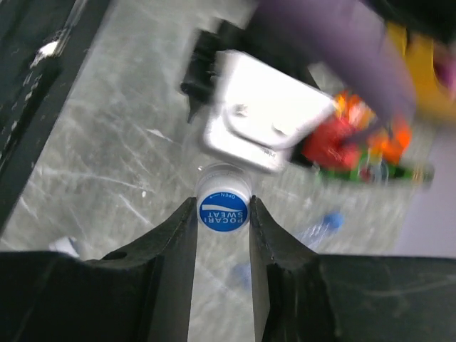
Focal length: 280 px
Question: Please report the left/right offset of the blue cap at (x=333, y=220) from the gripper.
Answer: 0.193 m to the right, approximately.

Question: remaining fingertip advance to the blue cap at (x=333, y=220)?
Answer: 0.186 m or so.

